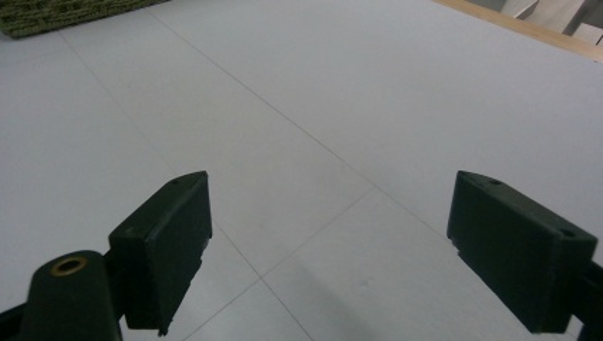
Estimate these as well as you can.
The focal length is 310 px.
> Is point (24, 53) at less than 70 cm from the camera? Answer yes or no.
Yes
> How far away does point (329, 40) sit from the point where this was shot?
32.8 cm
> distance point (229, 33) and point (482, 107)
25.8 cm
